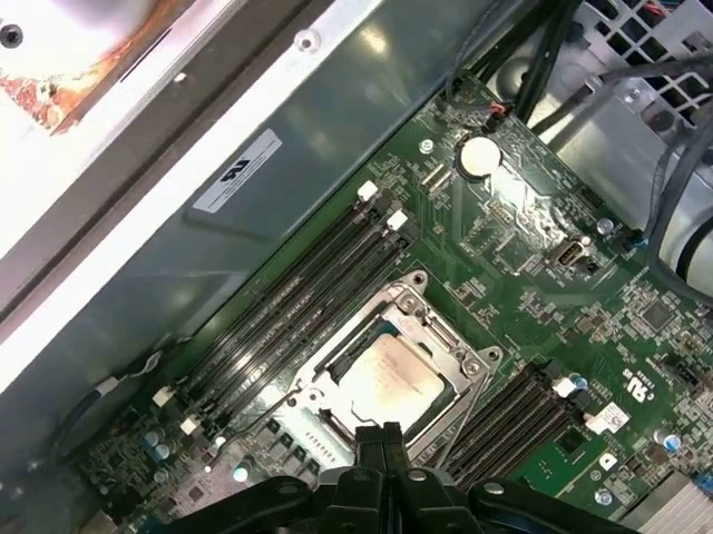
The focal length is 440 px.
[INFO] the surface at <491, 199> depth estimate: 0.23 m
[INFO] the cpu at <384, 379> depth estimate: 0.22 m
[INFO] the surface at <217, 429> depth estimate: 0.23 m
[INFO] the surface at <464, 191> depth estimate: 0.23 m
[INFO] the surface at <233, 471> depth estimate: 0.23 m
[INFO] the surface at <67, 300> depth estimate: 0.09 m
